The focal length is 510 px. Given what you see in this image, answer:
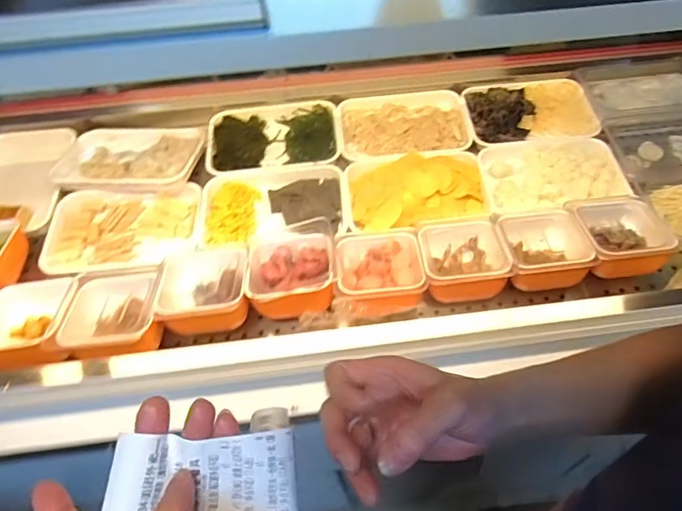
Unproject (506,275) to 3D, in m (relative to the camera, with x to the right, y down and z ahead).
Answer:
(0.280, 0.033, 0.838)

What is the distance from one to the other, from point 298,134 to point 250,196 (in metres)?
0.182

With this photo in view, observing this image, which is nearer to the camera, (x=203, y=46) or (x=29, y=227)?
(x=203, y=46)

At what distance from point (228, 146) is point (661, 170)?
3.105ft

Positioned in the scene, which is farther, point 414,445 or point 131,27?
point 131,27

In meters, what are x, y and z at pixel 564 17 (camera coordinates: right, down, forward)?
(0.218, -0.232, 0.480)

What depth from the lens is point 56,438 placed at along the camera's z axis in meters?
0.686

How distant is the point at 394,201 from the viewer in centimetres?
103.5

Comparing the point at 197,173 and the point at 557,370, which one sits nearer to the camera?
the point at 557,370

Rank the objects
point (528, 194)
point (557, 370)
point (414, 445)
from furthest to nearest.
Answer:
point (528, 194) → point (557, 370) → point (414, 445)

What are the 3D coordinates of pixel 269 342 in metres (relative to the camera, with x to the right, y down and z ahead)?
(-0.101, 0.126, 0.747)

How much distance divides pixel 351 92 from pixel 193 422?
1.050m

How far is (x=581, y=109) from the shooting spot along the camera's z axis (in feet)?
3.801

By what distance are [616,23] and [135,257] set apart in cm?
90.5

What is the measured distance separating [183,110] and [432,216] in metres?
0.677

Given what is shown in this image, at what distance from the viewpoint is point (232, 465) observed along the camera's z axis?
29.7 centimetres

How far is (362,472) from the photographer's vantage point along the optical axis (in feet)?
1.063

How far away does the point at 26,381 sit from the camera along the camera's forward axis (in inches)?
29.59

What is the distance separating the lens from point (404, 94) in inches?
47.84

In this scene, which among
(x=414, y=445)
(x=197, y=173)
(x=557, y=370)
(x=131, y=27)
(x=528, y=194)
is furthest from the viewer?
(x=197, y=173)

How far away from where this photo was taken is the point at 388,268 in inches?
37.11

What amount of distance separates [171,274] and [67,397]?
318mm

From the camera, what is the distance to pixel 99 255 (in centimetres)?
106.2
